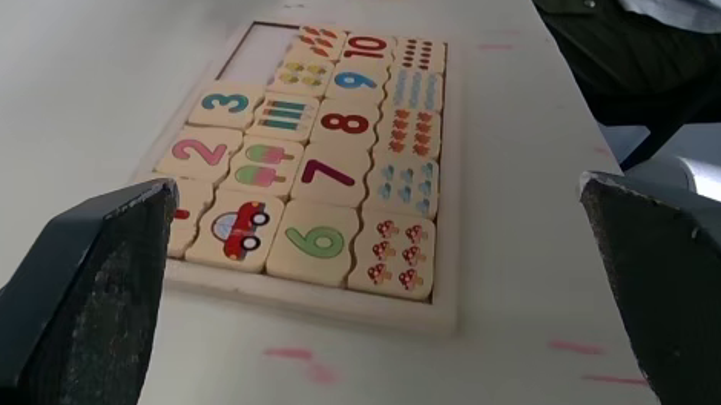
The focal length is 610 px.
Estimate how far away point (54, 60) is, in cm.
31.2
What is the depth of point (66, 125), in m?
0.267
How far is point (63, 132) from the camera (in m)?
0.262
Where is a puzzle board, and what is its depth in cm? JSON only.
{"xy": [312, 149], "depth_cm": 25.5}
